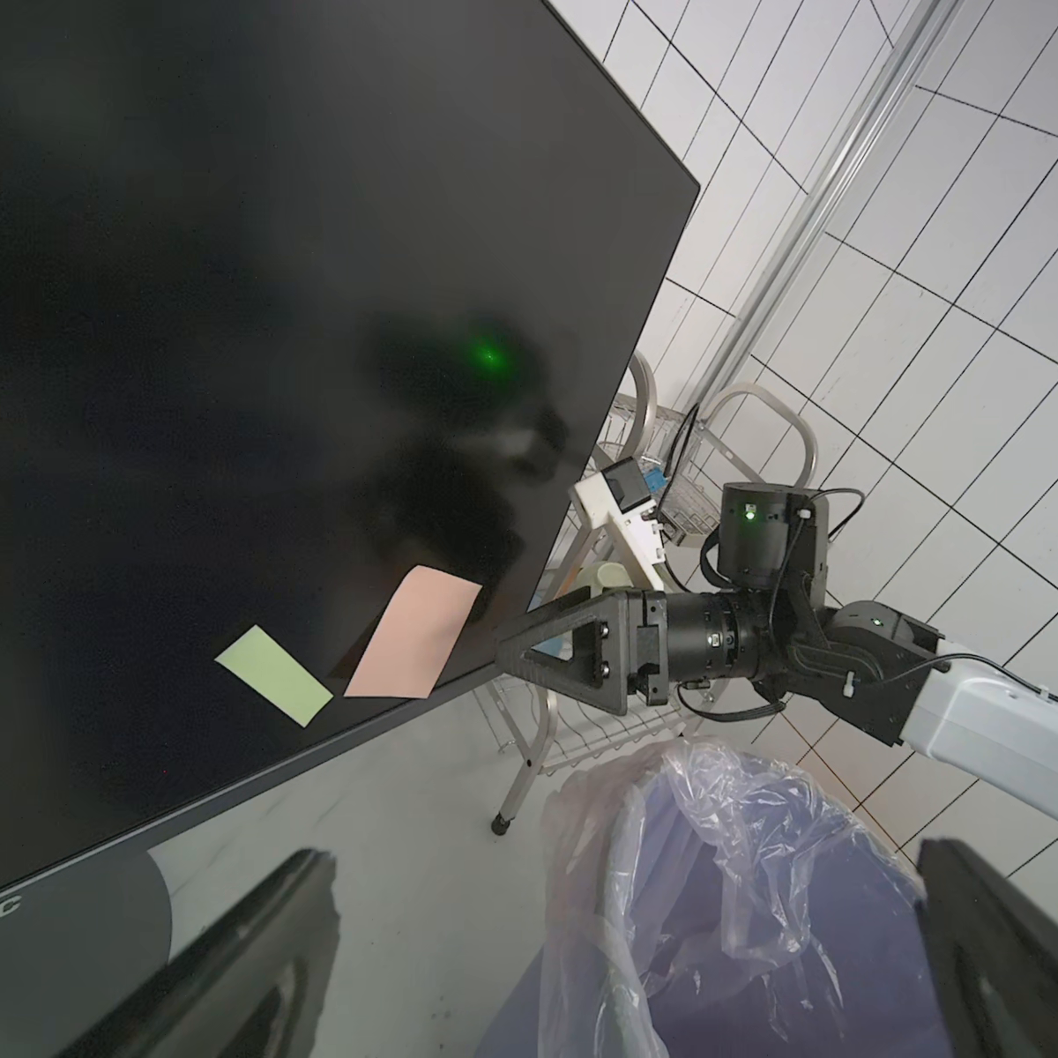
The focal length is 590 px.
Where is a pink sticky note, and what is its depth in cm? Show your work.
Position in the image: (410, 648)
Endpoints: (385, 695), (447, 573)
Size in pixels = √((447 − 385)² + (695 − 573)²) = 137 px
True size ≈ 7.9 cm
Depth = focal length × true size / size in pixels = 590 × 7.9 / 137 = 34.0 cm
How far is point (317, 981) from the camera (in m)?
0.088
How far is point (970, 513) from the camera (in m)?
0.666
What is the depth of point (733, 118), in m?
0.605
